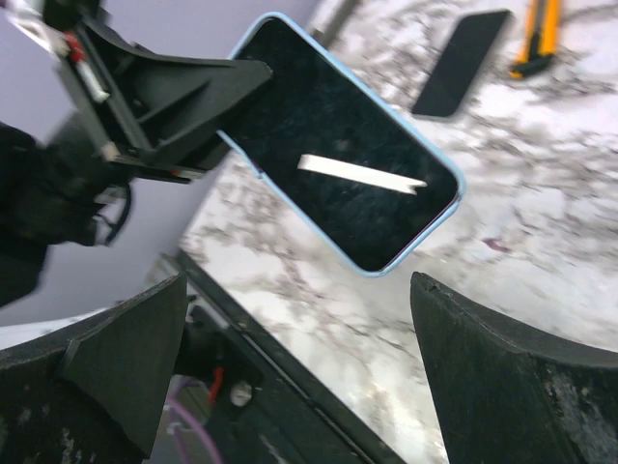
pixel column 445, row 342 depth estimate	11.0cm
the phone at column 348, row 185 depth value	20.1cm
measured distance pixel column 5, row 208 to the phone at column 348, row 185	23.2cm
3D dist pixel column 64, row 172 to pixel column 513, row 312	35.4cm
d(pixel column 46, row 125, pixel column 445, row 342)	66.3cm
